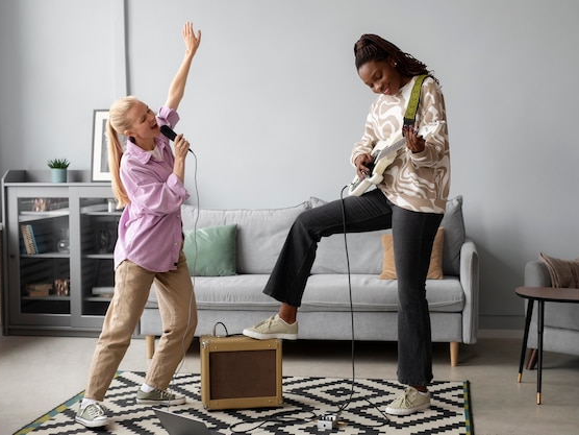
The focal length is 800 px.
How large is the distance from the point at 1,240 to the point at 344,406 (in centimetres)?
288

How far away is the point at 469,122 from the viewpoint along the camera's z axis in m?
5.07

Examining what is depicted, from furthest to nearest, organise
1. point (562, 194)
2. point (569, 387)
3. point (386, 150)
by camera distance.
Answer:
point (562, 194), point (569, 387), point (386, 150)

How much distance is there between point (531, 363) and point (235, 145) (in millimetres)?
2374

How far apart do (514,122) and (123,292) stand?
284 centimetres

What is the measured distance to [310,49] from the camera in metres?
5.24

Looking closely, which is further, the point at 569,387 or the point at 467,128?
the point at 467,128

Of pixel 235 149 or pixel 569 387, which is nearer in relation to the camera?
pixel 569 387

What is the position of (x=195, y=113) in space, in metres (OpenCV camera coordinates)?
(-0.64, -0.71, 5.41)

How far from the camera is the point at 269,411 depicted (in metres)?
3.51

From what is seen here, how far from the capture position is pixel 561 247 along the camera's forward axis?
5.02 metres

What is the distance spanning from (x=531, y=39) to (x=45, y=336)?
369 cm

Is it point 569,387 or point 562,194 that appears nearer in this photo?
point 569,387

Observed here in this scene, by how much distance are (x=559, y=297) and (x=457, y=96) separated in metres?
1.87

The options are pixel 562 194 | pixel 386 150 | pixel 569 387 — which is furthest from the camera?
pixel 562 194

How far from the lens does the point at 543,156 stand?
5.01 metres

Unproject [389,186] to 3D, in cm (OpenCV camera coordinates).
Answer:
(42, -13, 335)

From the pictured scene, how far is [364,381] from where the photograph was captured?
13.2 feet

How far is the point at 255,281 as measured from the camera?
4595mm

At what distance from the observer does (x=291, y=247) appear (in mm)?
3430

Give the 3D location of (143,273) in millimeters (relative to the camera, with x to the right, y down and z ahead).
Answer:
(-626, 241, 3408)

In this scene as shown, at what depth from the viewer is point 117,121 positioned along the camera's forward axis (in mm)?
3319

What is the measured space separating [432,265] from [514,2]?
1.76 metres
